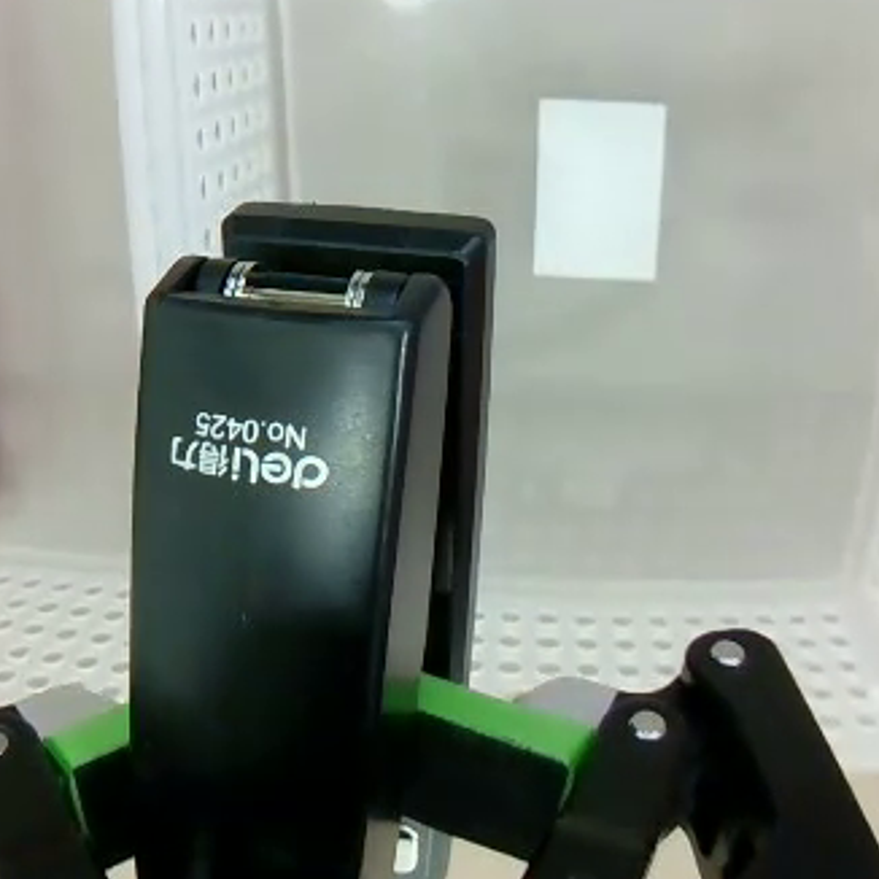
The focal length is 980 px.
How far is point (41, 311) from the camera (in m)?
0.310
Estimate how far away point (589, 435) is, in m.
0.285
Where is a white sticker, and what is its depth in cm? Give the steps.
Location: (599, 149)
Opposite edges: (596, 280), (603, 102)
Span in the image = √((603 − 596)² + (280 − 102)²) = 178 px
Real span ≈ 5.0 cm
Distance = focal length × real span / span in the image = 980 × 5.0 / 178 = 27.5 cm
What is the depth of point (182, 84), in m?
0.210
